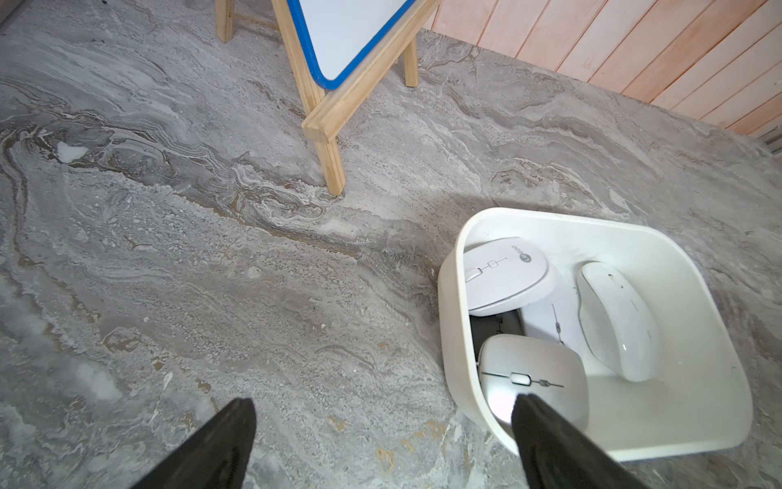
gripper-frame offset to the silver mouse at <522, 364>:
right 9.5 cm, then down 6.2 cm, then forward 7.2 cm
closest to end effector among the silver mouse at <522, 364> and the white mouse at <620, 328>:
the silver mouse
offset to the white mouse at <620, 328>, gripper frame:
right 21.3 cm, then down 8.2 cm, then forward 12.7 cm
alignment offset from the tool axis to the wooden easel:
left 3.7 cm, then up 8.4 cm
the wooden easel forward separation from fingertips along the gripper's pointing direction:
14.7 cm
